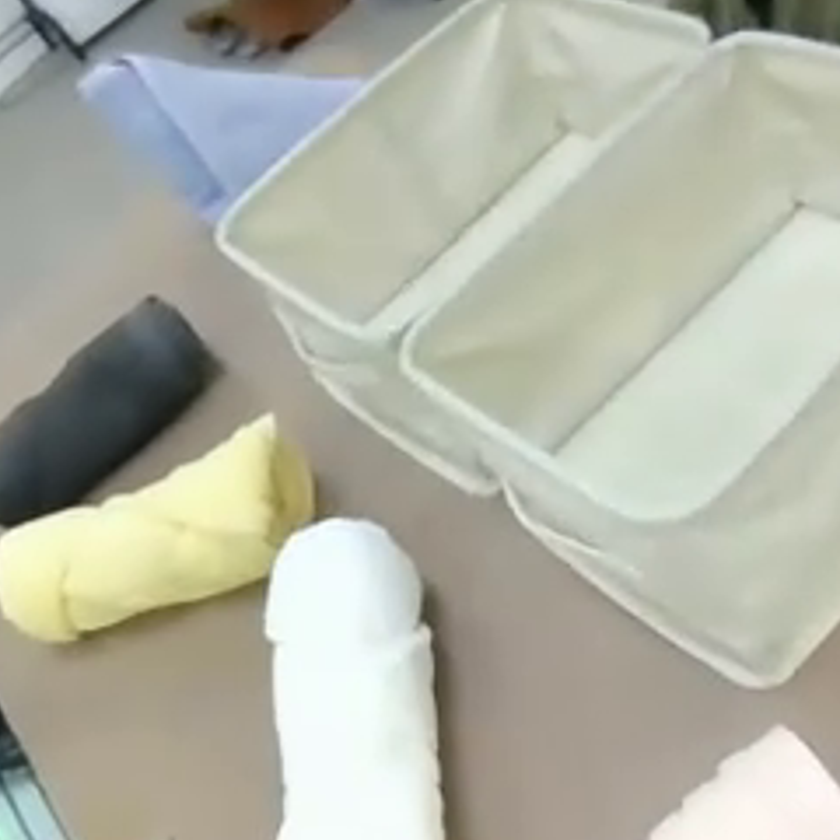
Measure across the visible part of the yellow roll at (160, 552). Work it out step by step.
Real size ≈ 7.7 cm
Endpoints: (134, 491), (183, 603)
Apparent size = sqrt((183 - 134)^2 + (603 - 491)^2) = 122 px
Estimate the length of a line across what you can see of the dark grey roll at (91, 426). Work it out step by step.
Real size ≈ 7.8 cm
Endpoints: (52, 381), (121, 461)
Apparent size = sqrt((121 - 52)^2 + (461 - 381)^2) = 106 px
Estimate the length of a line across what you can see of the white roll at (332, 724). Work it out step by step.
Real size ≈ 7.9 cm
Endpoints: (277, 726), (434, 721)
Apparent size = sqrt((434 - 277)^2 + (726 - 721)^2) = 157 px
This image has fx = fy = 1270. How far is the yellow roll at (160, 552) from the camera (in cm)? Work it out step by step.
Distance from the camera = focal length * real size / apparent size = 1270 * 7.7 / 122 = 80.2 cm
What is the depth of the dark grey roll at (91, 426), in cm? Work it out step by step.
Distance from the camera = focal length * real size / apparent size = 1270 * 7.8 / 106 = 93.5 cm
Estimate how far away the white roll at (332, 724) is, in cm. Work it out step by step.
Distance from the camera = focal length * real size / apparent size = 1270 * 7.9 / 157 = 63.9 cm
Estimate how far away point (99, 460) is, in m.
0.910
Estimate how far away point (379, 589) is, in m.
0.661
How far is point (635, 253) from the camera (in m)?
0.708
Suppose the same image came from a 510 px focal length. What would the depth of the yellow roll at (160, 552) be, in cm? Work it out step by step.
Distance from the camera = focal length * real size / apparent size = 510 * 7.7 / 122 = 32.2 cm
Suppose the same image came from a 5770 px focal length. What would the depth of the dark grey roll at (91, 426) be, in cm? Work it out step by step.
Distance from the camera = focal length * real size / apparent size = 5770 * 7.8 / 106 = 424.6 cm
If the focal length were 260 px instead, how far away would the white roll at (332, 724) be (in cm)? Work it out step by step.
Distance from the camera = focal length * real size / apparent size = 260 * 7.9 / 157 = 13.1 cm
